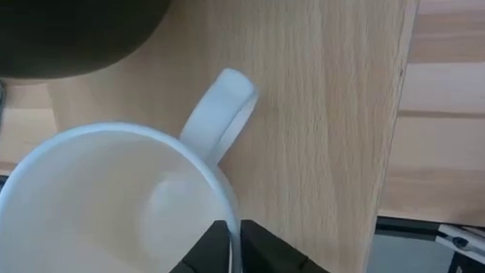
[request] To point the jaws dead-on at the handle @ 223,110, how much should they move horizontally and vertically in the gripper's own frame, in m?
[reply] The alignment correction needed for the handle @ 223,110 in the gripper's own frame is 0.003 m to the left and 0.038 m up.
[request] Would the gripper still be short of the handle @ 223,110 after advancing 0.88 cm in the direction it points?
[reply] yes
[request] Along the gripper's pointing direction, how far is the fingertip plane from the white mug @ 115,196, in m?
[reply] Along where the gripper points, the separation between its tips and the white mug @ 115,196 is 0.038 m.
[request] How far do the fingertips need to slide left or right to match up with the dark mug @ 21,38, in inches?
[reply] I need to move sideways to line up with the dark mug @ 21,38, and the move is 2.3 in to the left.
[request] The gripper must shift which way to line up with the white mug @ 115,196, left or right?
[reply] The white mug @ 115,196 lies to the gripper's left.
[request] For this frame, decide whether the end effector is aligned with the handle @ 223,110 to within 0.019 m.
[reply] no
